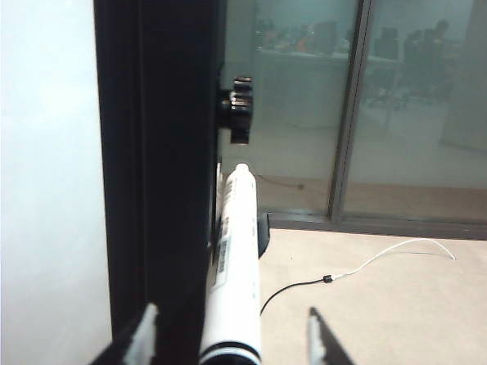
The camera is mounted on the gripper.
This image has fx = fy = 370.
What is the current distance between the fingertips and the marker pen @ (x=232, y=267) (centimeters)?
Answer: roughly 2.0 centimetres
